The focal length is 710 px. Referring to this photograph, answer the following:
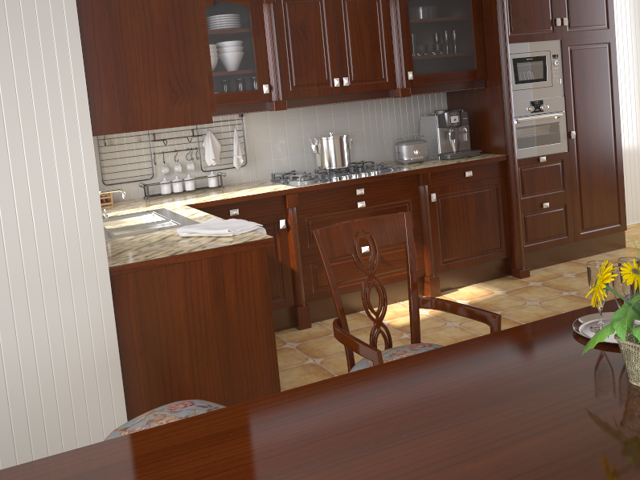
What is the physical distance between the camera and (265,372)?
272cm

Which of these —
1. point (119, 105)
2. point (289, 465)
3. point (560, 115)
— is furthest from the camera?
point (560, 115)

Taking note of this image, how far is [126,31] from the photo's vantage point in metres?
2.32

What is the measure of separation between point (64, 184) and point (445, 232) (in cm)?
285

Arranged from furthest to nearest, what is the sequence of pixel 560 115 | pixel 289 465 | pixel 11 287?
pixel 560 115, pixel 11 287, pixel 289 465

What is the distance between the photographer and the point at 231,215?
3.88 m

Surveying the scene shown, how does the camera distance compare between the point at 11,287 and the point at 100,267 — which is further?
the point at 100,267

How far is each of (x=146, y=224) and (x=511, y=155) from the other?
252 cm

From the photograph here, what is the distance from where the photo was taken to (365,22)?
4.22 m

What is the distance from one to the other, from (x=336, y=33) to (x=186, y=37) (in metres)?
1.89

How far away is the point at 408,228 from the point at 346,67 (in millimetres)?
2267

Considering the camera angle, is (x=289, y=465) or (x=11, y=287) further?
(x=11, y=287)

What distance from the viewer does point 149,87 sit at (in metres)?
2.39

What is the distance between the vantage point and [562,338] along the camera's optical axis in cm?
157

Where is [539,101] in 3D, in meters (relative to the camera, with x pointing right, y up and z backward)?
(1.47, 0.93, -4.75)

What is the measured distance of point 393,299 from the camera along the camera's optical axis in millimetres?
4463

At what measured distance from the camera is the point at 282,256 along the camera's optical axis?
4063 millimetres

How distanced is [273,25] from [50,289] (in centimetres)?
232

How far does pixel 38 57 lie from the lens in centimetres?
206

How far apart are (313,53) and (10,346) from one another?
263 cm

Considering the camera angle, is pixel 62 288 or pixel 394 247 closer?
pixel 62 288

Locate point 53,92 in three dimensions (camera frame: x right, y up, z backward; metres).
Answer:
(-0.82, 0.45, -2.11)

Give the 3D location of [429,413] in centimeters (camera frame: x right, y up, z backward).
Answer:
(19, -30, -127)
